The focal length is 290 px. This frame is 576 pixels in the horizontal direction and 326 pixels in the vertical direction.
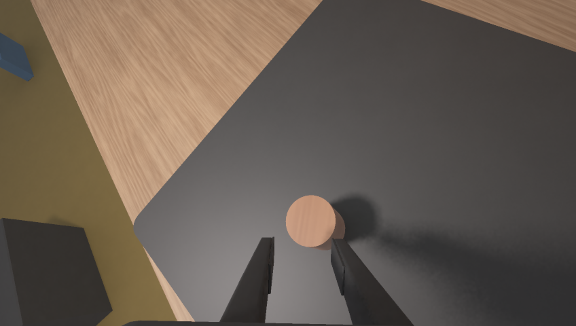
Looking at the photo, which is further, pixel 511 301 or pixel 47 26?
pixel 47 26

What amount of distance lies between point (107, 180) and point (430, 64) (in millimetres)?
1649

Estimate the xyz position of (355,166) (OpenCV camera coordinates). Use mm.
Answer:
(61, 3, 260)

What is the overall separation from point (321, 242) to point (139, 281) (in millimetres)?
1322

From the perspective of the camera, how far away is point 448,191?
22.9cm

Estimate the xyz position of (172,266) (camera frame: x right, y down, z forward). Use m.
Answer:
(-0.115, 0.104, 0.286)

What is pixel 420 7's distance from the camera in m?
0.292

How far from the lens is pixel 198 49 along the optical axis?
37.9 centimetres

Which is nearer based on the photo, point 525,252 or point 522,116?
point 525,252

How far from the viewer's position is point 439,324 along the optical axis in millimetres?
204

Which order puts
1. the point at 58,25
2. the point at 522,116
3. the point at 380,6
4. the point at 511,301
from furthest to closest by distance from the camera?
the point at 58,25 > the point at 380,6 > the point at 522,116 > the point at 511,301

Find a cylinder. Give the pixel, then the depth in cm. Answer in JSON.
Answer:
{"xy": [314, 223], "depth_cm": 20.6}

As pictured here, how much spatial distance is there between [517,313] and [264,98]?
27.9 centimetres

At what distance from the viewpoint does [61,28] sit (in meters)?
0.514

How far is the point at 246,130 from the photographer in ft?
1.021

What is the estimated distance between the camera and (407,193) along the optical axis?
23.9 cm

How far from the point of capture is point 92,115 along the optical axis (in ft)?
1.330

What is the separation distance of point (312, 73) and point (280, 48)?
5.8 cm
